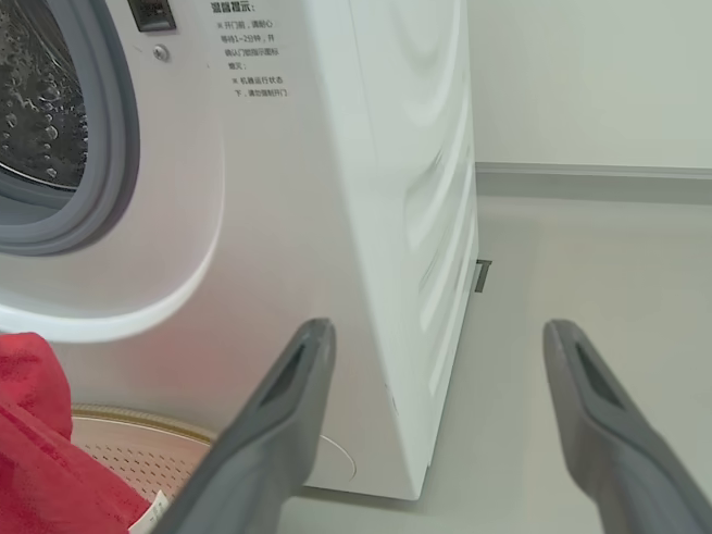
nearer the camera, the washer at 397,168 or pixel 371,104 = pixel 371,104
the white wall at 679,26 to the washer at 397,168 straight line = 63 centimetres
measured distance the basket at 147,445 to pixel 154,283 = 19 centimetres
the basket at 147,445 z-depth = 53 centimetres
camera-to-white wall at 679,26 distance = 77 centimetres
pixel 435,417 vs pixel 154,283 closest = pixel 154,283
